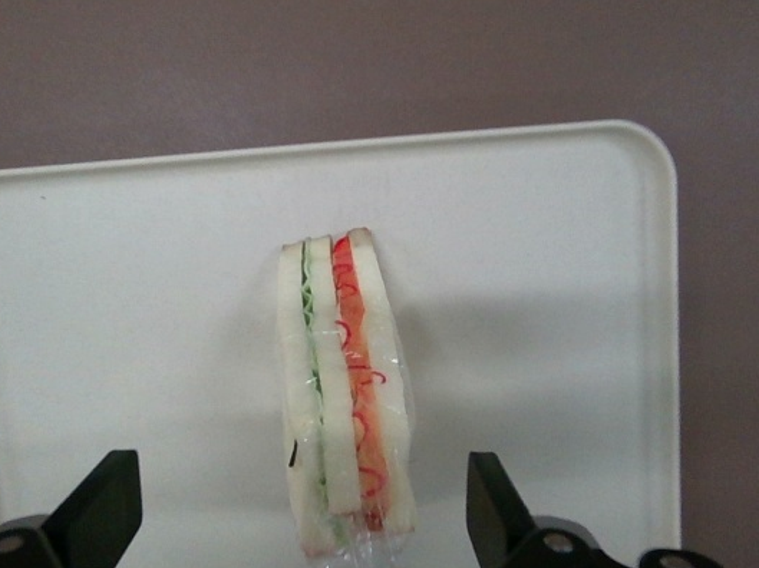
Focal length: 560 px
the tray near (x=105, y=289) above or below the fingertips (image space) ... Above.
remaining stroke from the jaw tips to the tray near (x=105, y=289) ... 13.5 centimeters.
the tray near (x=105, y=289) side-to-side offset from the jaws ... 11.5 centimeters to the left.
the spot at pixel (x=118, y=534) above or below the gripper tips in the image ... Below.
